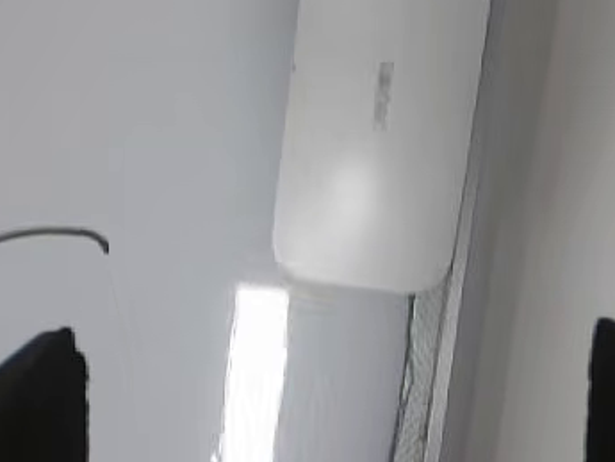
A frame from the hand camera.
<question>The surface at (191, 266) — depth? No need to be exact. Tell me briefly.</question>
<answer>In this image, the depth of the surface at (191, 266) is roughly 33 centimetres.</answer>
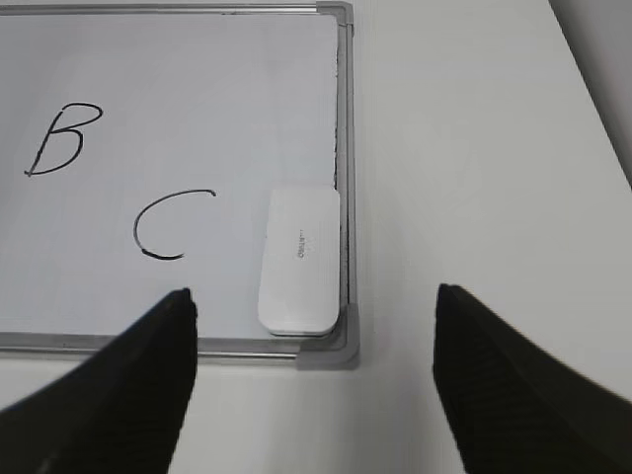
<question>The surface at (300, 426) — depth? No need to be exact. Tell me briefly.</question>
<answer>In this image, the depth of the surface at (300, 426) is roughly 35 centimetres.</answer>
